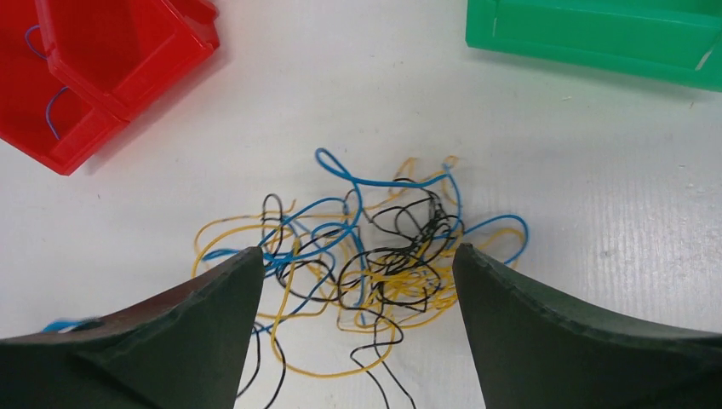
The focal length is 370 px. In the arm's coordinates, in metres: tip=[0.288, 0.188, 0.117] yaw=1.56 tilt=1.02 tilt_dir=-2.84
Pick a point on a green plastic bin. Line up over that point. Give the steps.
Green plastic bin: pixel (650, 38)
Where the gripper would land: (430, 243)
Error right in the picture ≈ 0.112 m
Error up in the picture ≈ 0.090 m
Picture right, in the arm's axes = (cos(yaw), sin(yaw)) = (cos(1.56), sin(1.56)) = (0.011, 1.000)
Picture up, in the arm's axes = (-sin(yaw), cos(yaw)) = (-1.000, 0.011)
Move = error right × picture right + error up × picture up = 0.112 × (0.011, 1.000) + 0.090 × (-1.000, 0.011) = (-0.089, 0.113) m
Goal = tip + move = (0.288, 0.188) + (-0.089, 0.113) = (0.199, 0.301) m
Length of the move = √((-0.089)² + 0.113²) = 0.144 m
Already lined up (within 0.02 m)? 0.144 ≥ 0.02, so no
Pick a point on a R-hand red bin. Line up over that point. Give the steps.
R-hand red bin: pixel (121, 46)
Where the gripper would land: (430, 243)
Error right in the picture ≈ -0.303 m
Error up in the picture ≈ 0.194 m
Picture right, in the arm's axes = (cos(yaw), sin(yaw)) = (cos(1.56), sin(1.56)) = (0.011, 1.000)
Picture up, in the arm's axes = (-sin(yaw), cos(yaw)) = (-1.000, 0.011)
Move = error right × picture right + error up × picture up = -0.303 × (0.011, 1.000) + 0.194 × (-1.000, 0.011) = (-0.197, -0.301) m
Goal = tip + move = (0.288, 0.188) + (-0.197, -0.301) = (0.091, -0.113) m
Length of the move = √((-0.197)² + (-0.301)²) = 0.360 m
Already lined up (within 0.02 m)? 0.360 ≥ 0.02, so no
